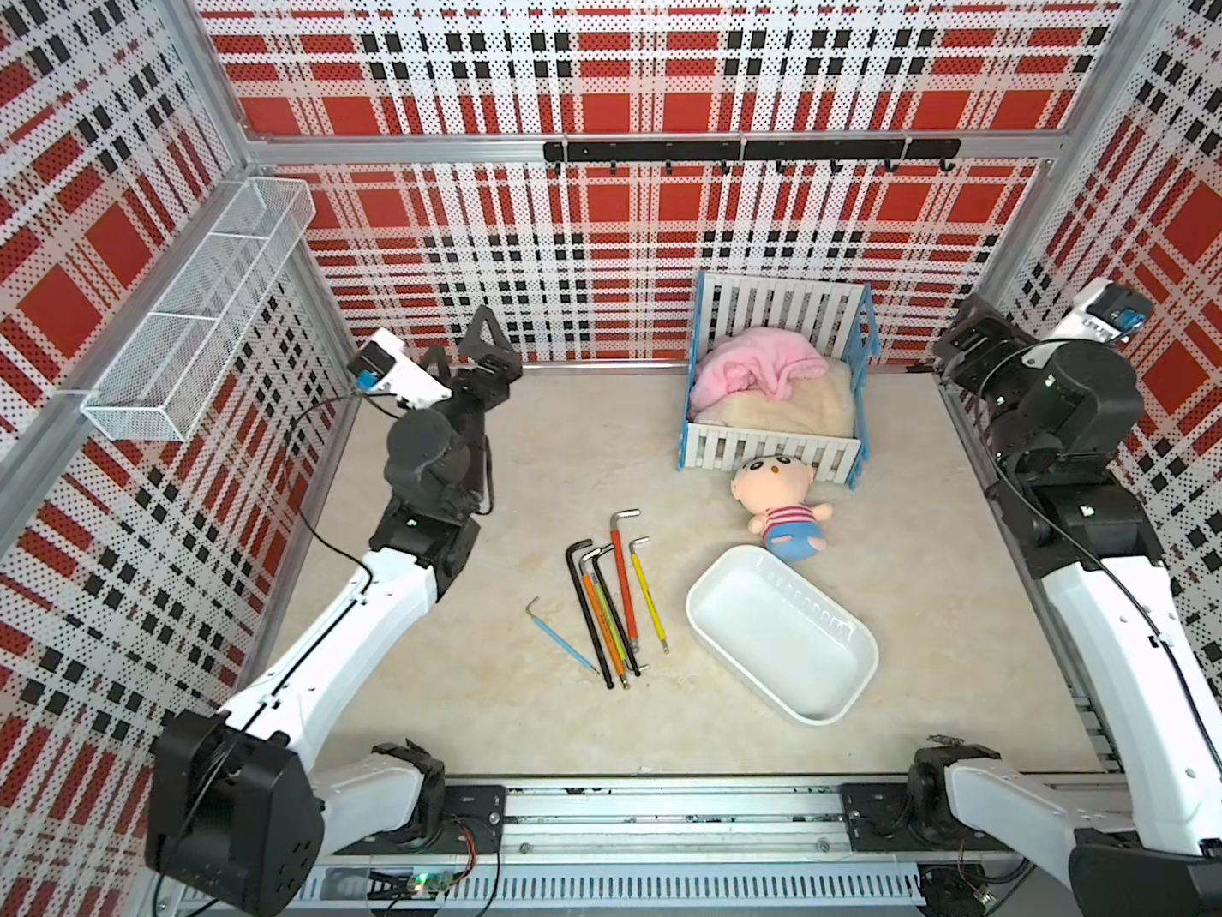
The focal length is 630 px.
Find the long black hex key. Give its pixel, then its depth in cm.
(569, 554), 97.5 cm
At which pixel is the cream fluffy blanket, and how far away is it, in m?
(822, 402), 1.063 m
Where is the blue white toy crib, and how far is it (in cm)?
(774, 379), 102.3 cm
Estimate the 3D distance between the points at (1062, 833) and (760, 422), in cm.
63.0
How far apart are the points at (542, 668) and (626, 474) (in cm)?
34.9
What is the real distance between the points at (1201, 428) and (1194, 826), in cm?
54.7
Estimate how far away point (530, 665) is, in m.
0.876
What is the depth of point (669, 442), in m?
1.127
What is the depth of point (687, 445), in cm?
104.0
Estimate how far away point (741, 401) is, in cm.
102.8
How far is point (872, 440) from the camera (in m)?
0.989
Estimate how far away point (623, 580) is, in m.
0.944
